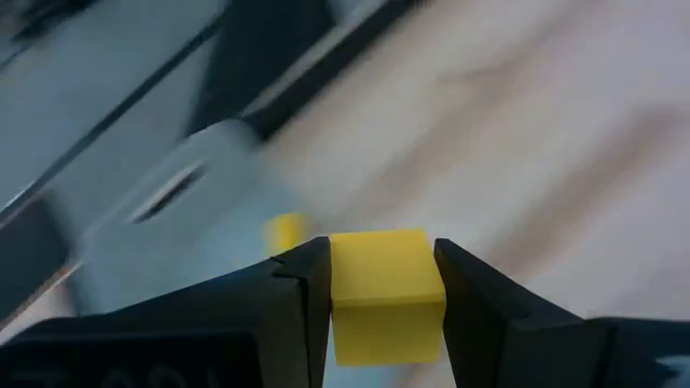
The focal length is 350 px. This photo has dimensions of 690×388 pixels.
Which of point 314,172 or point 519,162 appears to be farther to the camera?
point 314,172

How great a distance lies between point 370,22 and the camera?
1.034 feet

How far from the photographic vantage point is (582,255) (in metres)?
0.228

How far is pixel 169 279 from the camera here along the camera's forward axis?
274mm

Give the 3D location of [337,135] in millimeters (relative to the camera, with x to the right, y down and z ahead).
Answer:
(-9, -54, 303)

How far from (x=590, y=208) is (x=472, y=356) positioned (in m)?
0.214

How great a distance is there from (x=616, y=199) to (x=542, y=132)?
6.7 centimetres

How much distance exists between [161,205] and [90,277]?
6.5 centimetres

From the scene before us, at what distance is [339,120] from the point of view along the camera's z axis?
307 mm

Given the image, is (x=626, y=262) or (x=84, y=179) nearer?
(x=626, y=262)

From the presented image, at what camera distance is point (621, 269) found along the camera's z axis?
8.69 inches

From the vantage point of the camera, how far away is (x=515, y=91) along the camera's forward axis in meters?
0.275

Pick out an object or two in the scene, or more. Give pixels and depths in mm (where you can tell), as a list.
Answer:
- clear tray (205, 177)
- yellow block (384, 290): 89 mm

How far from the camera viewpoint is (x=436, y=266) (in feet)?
0.314

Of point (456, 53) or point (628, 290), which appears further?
point (456, 53)

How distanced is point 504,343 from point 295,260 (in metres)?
0.049

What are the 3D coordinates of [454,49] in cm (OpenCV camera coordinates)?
(9.2, -12.8, 30.1)

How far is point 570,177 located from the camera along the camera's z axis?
24.5cm
